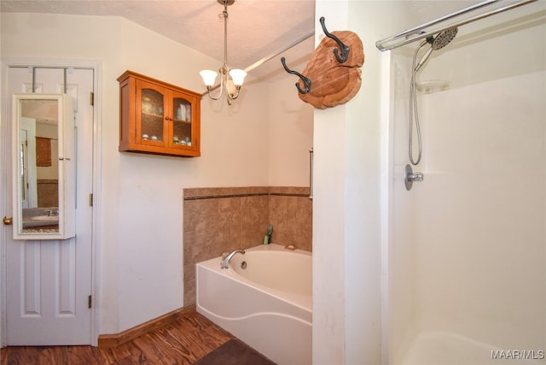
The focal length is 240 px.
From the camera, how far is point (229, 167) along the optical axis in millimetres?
2447

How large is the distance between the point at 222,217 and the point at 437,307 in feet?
6.21

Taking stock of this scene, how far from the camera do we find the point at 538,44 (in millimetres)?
1385

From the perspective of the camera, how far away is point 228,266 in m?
2.05

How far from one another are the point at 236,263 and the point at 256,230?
49 cm

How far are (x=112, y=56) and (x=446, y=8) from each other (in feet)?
7.50

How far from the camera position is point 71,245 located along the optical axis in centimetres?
168

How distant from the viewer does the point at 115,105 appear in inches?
67.8

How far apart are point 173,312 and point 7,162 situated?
161 centimetres

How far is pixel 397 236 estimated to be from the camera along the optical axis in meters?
1.31

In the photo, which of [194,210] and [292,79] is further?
[292,79]

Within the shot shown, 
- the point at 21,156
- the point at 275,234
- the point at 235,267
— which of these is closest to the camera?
the point at 21,156

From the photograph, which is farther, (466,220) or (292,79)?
(292,79)

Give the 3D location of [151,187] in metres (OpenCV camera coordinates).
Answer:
(-0.96, 0.04, 1.88)

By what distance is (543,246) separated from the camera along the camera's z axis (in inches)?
55.3

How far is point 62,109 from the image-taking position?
5.20 feet

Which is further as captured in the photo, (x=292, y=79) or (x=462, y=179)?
(x=292, y=79)

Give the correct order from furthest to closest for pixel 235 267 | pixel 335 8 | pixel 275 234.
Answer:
pixel 275 234, pixel 235 267, pixel 335 8

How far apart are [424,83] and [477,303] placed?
153 centimetres

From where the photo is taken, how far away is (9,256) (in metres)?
1.64

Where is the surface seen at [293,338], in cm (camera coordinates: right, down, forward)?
(12, 97, 147)

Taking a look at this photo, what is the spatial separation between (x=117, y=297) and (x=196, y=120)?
4.75 feet

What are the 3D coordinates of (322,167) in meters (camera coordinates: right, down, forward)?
(0.20, -0.06, 0.97)
